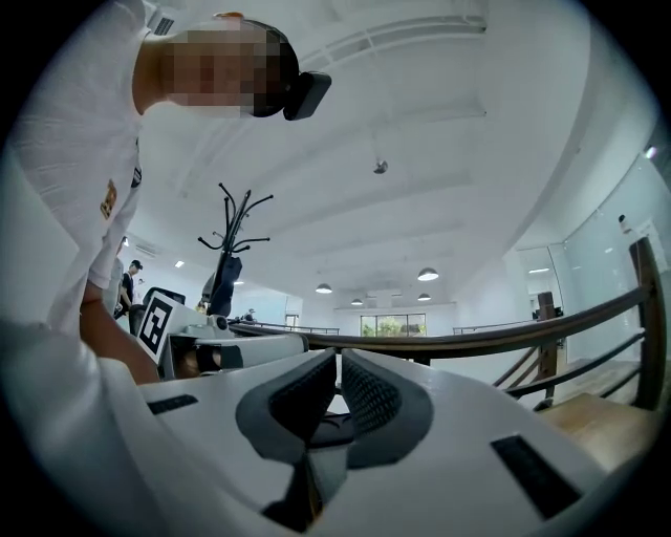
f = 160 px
Q1. Determine whether the spot at pixel (434,213) is located at a distance greater than 9 metres from the camera.
a. Yes
b. No
A1. b. No

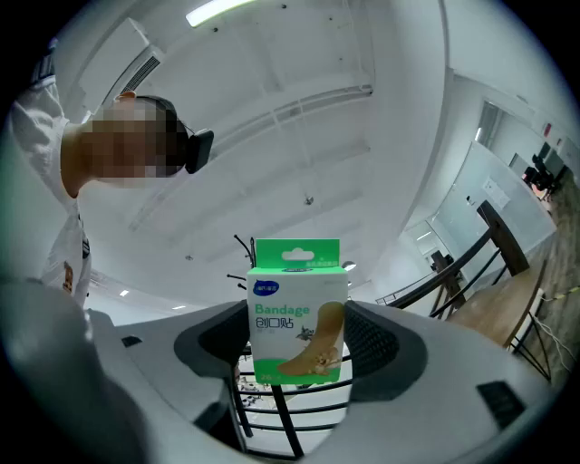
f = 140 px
Q2. Determine whether the spot at pixel (198,207) is located at a distance greater than 6.6 metres from the camera.
a. Yes
b. No
A2. b. No

